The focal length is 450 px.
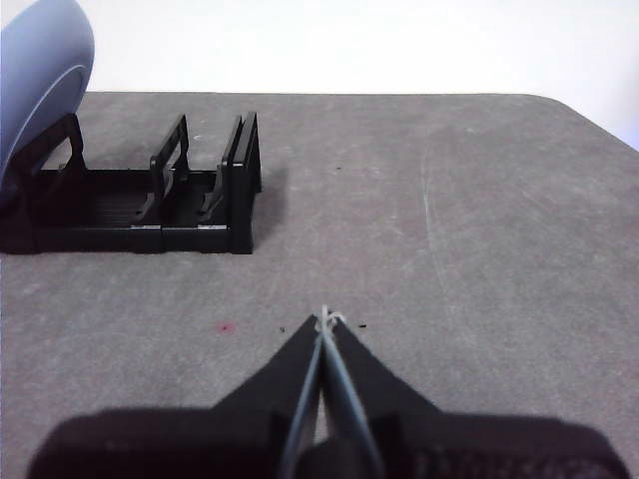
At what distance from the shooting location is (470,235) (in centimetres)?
39.2

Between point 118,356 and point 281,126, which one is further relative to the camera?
point 281,126

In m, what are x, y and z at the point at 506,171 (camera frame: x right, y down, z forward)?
(0.199, -0.075, 0.503)

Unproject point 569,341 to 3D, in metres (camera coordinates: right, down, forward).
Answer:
(0.155, 0.067, 0.290)

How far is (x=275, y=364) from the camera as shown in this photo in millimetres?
96

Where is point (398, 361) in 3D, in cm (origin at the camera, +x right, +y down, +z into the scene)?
(4.3, 7.5, 27.3)

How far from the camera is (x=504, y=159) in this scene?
1.737 feet

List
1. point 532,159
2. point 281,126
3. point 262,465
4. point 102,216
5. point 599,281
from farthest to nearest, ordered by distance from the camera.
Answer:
point 281,126
point 532,159
point 102,216
point 599,281
point 262,465

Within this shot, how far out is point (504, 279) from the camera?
342 millimetres

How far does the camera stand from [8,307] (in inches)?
11.83

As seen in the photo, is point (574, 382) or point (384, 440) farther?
point (574, 382)

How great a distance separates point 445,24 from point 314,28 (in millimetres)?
202

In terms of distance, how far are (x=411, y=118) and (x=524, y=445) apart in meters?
0.627

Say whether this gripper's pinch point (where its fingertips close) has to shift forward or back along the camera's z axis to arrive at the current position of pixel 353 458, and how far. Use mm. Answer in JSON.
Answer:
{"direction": "back", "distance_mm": 49}

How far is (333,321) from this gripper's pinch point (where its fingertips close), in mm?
13

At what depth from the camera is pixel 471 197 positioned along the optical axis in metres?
0.451

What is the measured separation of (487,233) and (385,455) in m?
0.358

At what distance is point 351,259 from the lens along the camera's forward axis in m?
0.359

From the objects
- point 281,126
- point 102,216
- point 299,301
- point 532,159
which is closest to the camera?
point 299,301

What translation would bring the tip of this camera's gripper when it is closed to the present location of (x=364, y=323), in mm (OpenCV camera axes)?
(25, 31, 166)

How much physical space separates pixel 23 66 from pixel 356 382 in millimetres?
298

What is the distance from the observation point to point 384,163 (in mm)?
514

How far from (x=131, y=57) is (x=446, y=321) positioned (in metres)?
0.640

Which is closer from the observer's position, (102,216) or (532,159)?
(102,216)

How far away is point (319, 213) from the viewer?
1.371 ft

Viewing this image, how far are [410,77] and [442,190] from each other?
0.348 m

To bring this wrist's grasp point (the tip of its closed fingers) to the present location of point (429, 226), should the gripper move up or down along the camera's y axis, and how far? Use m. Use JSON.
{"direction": "up", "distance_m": 0.037}
